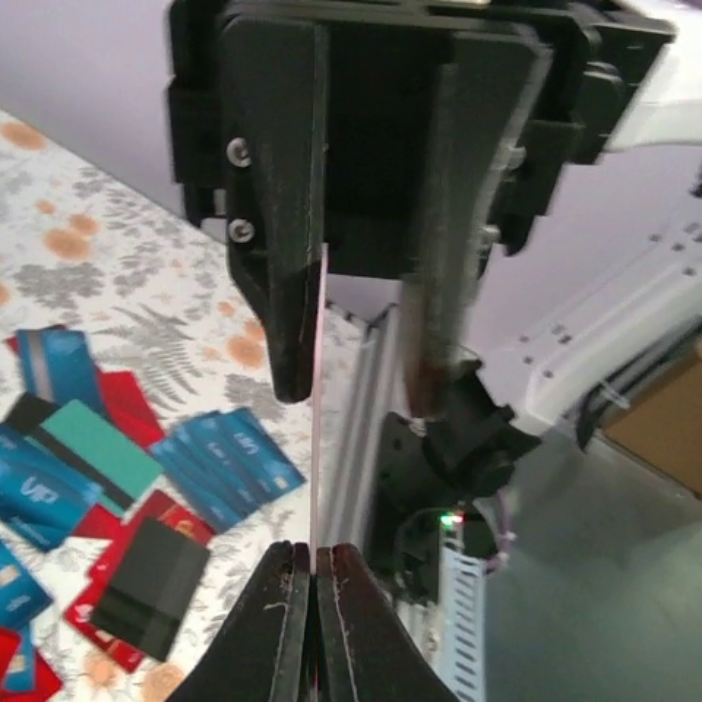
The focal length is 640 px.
Q: If this photo were printed mirror-reversed across a two-page spread, which page would the blue VIP card at (18, 481) be on, right or left?
(A) right (B) left
A: (A)
Q: If this photo were flipped left-to-right, would the black card at (146, 598) be to the right or left of the blue VIP card at (18, 481)?
(A) right (B) left
A: (B)
